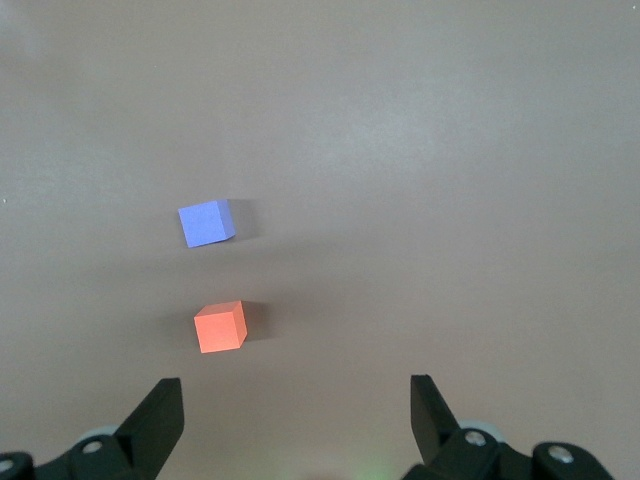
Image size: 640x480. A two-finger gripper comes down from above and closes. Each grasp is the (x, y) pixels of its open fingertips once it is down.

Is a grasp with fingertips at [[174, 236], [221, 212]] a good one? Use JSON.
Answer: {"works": false, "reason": "finger_hits_object"}

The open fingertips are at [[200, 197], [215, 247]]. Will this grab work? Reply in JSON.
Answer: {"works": true}

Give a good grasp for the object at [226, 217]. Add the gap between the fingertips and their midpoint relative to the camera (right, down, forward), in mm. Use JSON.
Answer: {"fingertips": [[201, 248], [218, 194]], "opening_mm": 90, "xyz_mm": [-176, -30, 602]}

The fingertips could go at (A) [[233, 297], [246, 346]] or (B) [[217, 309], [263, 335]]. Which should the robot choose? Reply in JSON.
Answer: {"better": "A", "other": "finger_hits_object"}

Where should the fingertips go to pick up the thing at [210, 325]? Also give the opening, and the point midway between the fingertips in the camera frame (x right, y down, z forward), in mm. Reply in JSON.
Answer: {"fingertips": [[231, 297], [247, 347]], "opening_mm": 90, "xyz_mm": [-136, 133, 635]}

